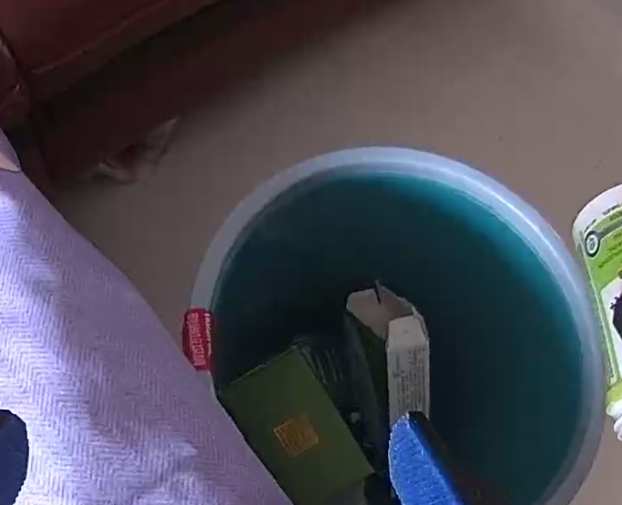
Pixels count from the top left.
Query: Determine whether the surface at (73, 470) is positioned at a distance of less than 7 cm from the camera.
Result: No.
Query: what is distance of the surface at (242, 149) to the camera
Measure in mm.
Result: Approximately 839 mm.
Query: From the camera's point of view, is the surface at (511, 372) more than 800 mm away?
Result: No.
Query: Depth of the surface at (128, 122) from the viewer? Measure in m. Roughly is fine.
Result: Approximately 0.64 m.
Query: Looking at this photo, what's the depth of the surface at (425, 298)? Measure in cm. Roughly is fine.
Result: Approximately 40 cm.
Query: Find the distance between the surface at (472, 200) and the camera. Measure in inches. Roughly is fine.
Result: Approximately 13 in.
